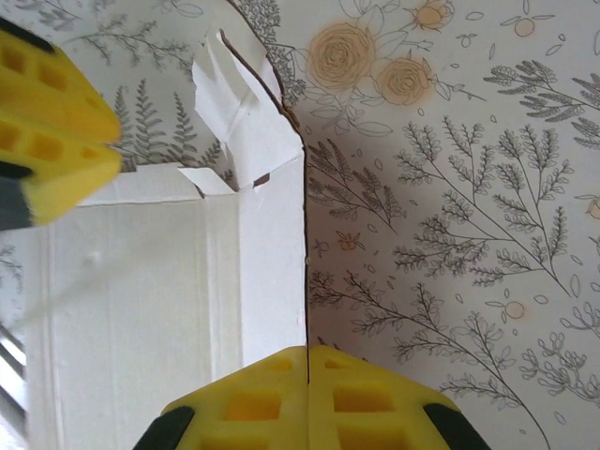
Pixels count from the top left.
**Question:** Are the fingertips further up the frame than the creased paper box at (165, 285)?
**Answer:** no

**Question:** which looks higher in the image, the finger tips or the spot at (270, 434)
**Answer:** the finger tips

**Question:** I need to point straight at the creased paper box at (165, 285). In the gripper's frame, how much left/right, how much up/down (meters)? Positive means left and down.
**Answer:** (0.095, 0.073)

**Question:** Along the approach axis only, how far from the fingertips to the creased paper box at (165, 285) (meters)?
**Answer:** 0.143

